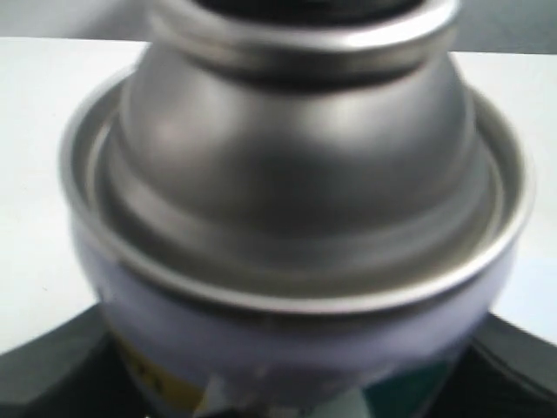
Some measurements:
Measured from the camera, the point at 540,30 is 643 millimeters away.
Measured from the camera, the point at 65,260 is 220 millimeters away.
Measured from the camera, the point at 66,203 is 254 millimeters away.
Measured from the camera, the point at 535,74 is 386 millimeters away.
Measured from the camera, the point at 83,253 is 233 millimeters away.
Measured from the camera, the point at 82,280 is 211 millimeters away.
